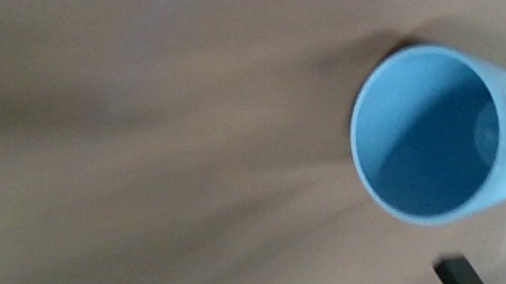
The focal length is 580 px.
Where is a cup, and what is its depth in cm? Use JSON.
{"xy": [484, 129], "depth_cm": 33.7}
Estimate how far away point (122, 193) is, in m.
0.25
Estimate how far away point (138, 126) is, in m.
0.23
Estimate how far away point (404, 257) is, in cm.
47.2
